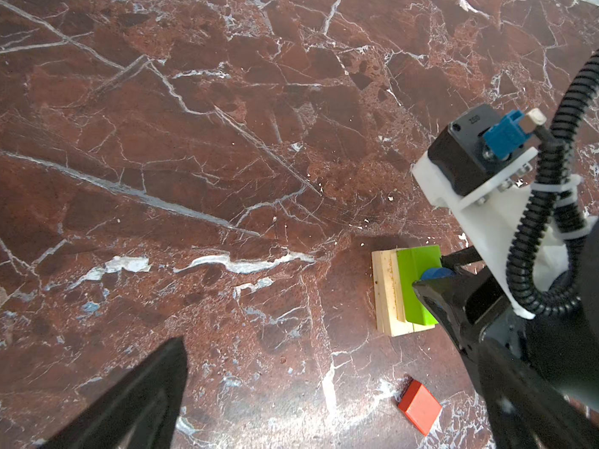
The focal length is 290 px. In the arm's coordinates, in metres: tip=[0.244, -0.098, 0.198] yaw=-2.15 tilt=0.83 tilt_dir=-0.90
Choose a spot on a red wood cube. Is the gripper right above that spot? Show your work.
Red wood cube: pixel (420, 407)
Where the gripper would land: (264, 316)
Offset right in the image: about 0.153 m
Offset up in the image: about -0.080 m
Image right, in the arm's axes = (cos(yaw), sin(yaw)) = (cos(-2.15), sin(-2.15)) = (-0.547, -0.837)
Image up, in the arm's axes = (-sin(yaw), cos(yaw)) = (0.837, -0.547)
Move = offset right * image right + offset up * image up = 0.153 * (-0.547, -0.837) + (-0.080) * (0.837, -0.547) = (-0.151, -0.084) m
Goal = tip + move = (0.244, -0.098) + (-0.151, -0.084) = (0.093, -0.182) m
Length of the move = sqrt((-0.151)^2 + (-0.084)^2) = 0.173 m
Lined up (within 0.02 m)? 0.173 >= 0.02, so no
